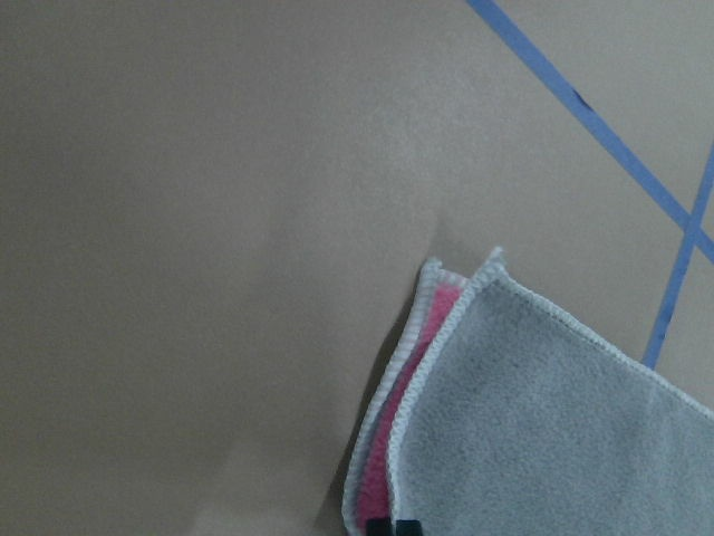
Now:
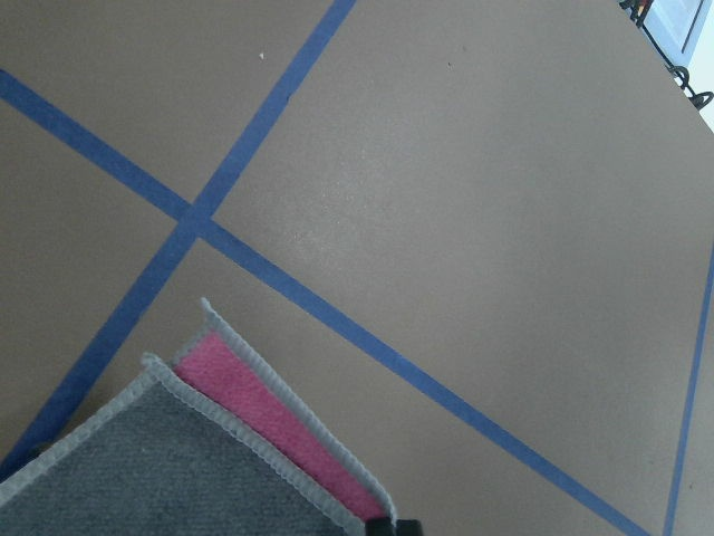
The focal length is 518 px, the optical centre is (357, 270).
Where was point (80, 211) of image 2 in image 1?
[635, 230]
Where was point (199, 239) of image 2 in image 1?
[693, 246]
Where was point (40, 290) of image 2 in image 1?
[621, 300]
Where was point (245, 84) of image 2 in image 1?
[710, 97]
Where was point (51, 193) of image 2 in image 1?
[620, 216]
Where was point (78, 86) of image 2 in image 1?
[626, 116]
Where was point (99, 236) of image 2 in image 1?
[645, 250]
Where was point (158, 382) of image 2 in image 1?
out of view
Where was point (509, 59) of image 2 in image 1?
out of view
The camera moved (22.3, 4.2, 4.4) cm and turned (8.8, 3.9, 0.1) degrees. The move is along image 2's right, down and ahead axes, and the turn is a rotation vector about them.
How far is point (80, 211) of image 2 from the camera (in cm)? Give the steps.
Match in image 1: (635, 230)
Lens distortion: small
Corrected for the turn = (635, 230) rotated by (-8.8, -3.9, -0.1) degrees = (591, 309)
Parallax in x = 591 − 80 = 511 px
Pixels from centre = 591 − 357 = 234 px
Depth = (focal length × move right − pixels from centre × move ahead) / parallax = (518 × 22.3 − 234 × 4.4) / 511 = (11551.4 − 1029.6) / 511 = 10521.8 / 511 = 20.6 cm
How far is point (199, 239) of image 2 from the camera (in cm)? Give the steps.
Match in image 1: (693, 246)
Lens distortion: small
Corrected for the turn = (693, 246) rotated by (-8.8, -3.9, -0.1) degrees = (646, 325)
Parallax in x = 646 − 199 = 447 px
Pixels from centre = 646 − 357 = 289 px
Depth = (focal length × move right − pixels from centre × move ahead) / parallax = (518 × 22.3 − 289 × 4.4) / 447 = (11551.4 − 1271.6) / 447 = 10279.8 / 447 = 23.0 cm
